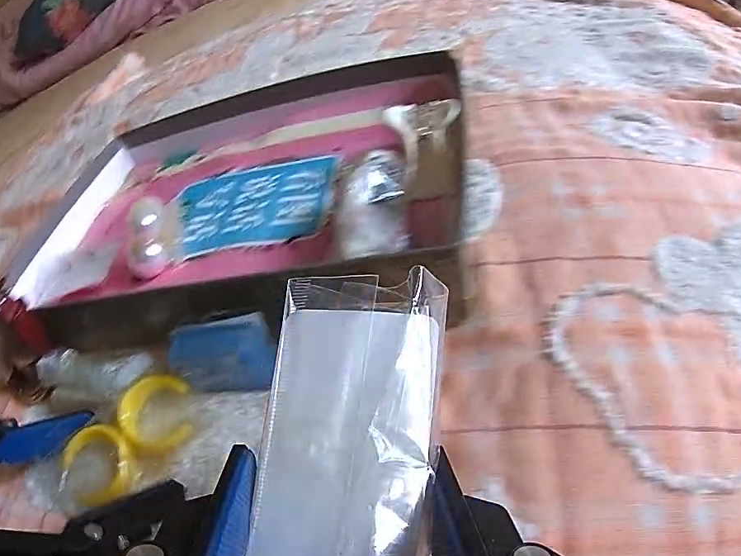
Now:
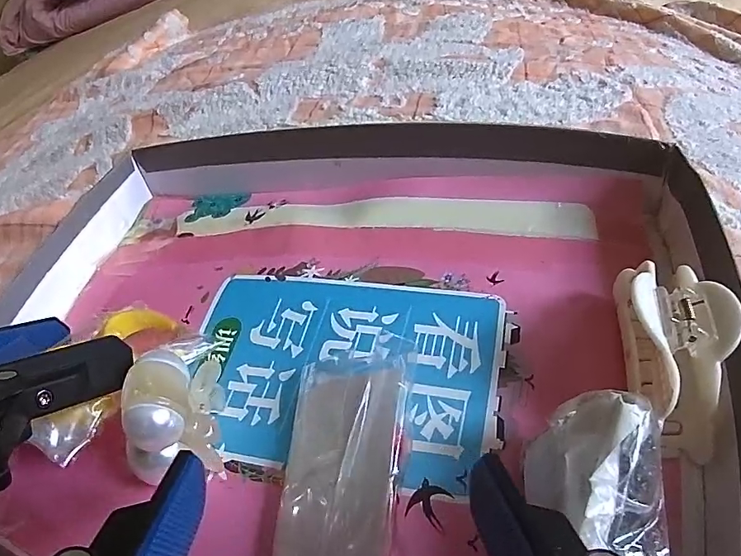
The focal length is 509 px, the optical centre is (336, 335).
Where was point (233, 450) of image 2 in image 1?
[190, 252]
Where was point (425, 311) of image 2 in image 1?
[294, 169]
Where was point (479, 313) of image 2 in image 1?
[325, 163]
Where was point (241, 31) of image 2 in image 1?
[187, 60]
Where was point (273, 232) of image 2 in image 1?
[212, 162]
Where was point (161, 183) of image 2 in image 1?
[140, 154]
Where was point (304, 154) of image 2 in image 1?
[228, 114]
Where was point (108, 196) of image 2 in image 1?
[102, 168]
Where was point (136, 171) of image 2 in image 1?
[122, 148]
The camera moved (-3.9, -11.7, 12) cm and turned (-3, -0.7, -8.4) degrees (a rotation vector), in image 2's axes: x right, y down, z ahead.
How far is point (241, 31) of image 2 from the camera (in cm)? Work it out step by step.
Match in image 1: (187, 60)
Lens distortion: too large to triangulate
Estimated depth ≈ 55.7 cm
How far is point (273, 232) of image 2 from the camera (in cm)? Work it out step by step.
Match in image 1: (212, 162)
Lens distortion: too large to triangulate
Estimated depth ≈ 24.5 cm
